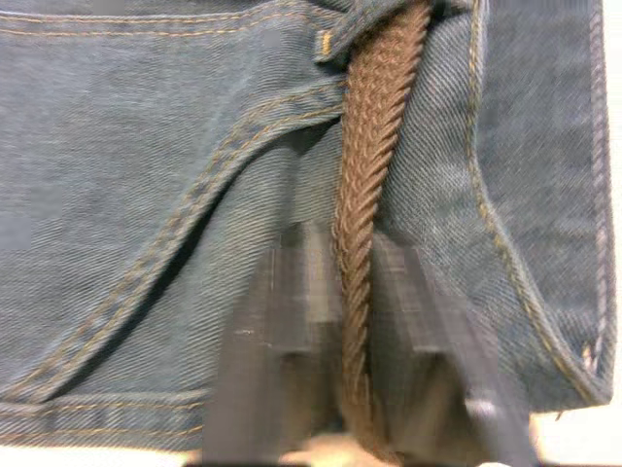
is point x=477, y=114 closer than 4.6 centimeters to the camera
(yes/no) No.
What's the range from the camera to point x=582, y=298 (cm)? The camera is 8 centimeters from point x=582, y=298.
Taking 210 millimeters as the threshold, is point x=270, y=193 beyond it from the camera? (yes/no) No.
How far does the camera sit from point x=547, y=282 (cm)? Its depth is about 8 centimeters.
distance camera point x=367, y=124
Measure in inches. The depth is 4 inches.
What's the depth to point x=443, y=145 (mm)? About 89 millimeters from the camera.
